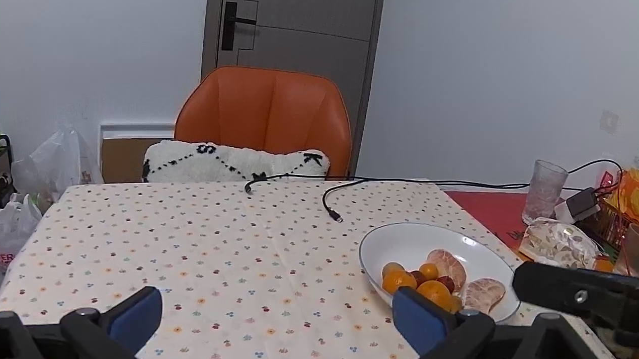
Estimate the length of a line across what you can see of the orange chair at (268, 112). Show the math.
Real size ≈ 44.3 cm
Edges: (190, 94), (351, 133)
Apparent size = √((351 - 190)² + (133 - 94)²) = 166 px
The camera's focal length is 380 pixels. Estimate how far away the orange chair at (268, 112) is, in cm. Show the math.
Depth = focal length × real size / apparent size = 380 × 44.3 / 166 = 101.4 cm
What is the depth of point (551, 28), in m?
0.800
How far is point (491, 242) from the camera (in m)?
0.534
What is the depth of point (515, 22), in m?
0.928
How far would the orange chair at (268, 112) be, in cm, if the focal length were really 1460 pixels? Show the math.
Depth = focal length × real size / apparent size = 1460 × 44.3 / 166 = 389.6 cm
